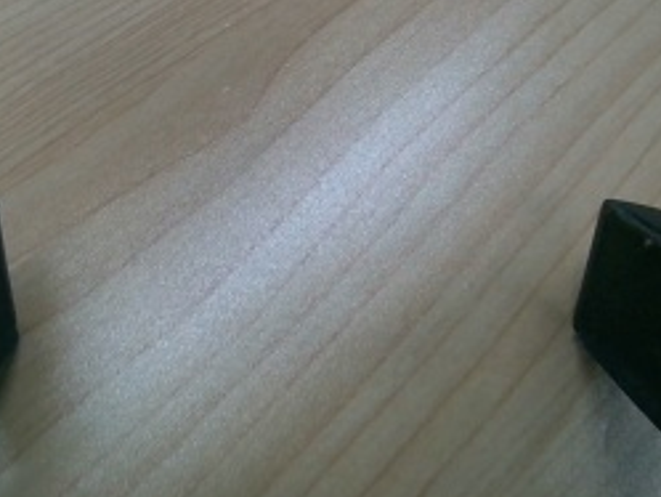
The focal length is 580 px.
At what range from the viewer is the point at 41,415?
0.087 metres

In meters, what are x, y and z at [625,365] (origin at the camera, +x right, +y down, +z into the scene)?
(0.040, 0.016, 0.084)

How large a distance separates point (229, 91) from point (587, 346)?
79mm

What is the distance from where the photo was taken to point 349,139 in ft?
0.365

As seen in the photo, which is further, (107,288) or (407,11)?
(407,11)

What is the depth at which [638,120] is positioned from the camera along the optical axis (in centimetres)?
12.1

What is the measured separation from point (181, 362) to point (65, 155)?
45 mm

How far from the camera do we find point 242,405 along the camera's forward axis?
3.61 inches

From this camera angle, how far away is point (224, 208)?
103 millimetres

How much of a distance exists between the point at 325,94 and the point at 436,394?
60 millimetres

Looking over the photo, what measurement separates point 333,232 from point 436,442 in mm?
38

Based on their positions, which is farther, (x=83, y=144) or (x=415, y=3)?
(x=415, y=3)

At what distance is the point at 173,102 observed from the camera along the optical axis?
10.9 centimetres

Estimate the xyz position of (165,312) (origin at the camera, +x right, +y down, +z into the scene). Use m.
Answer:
(-0.028, 0.011, 0.095)

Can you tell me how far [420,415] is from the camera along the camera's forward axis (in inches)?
3.74

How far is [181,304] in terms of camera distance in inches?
3.77

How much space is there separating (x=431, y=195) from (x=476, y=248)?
0.012 meters

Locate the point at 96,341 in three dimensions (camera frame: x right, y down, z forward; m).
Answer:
(-0.039, 0.015, 0.092)

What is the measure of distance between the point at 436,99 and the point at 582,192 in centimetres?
3.2

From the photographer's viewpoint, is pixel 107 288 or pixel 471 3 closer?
pixel 107 288

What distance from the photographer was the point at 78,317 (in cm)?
9.3
